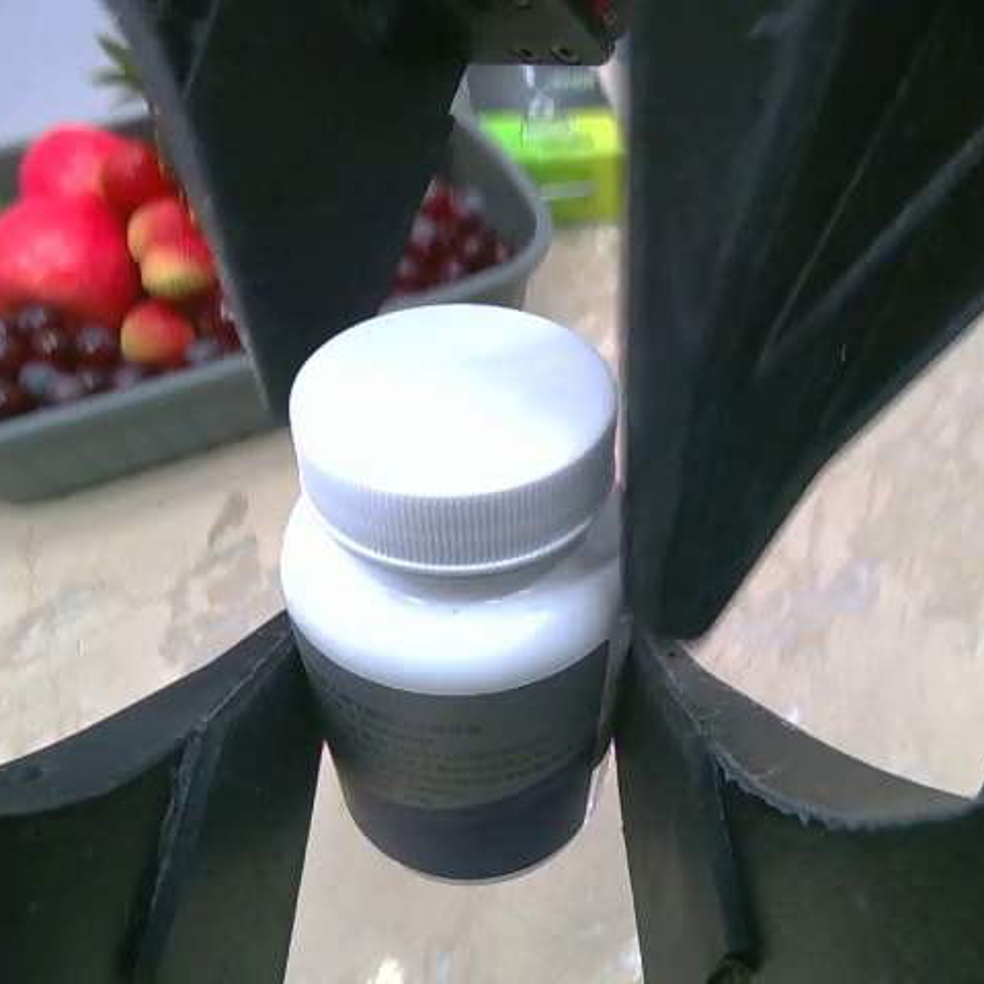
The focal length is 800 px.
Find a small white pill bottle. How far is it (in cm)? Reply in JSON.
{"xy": [449, 562], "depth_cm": 8.7}
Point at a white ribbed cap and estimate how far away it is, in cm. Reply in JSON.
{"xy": [454, 425], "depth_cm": 8.7}
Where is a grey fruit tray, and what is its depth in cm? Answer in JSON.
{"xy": [54, 452], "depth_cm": 35.2}
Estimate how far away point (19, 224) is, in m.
0.403
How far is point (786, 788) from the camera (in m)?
0.071
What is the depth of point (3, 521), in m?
0.378
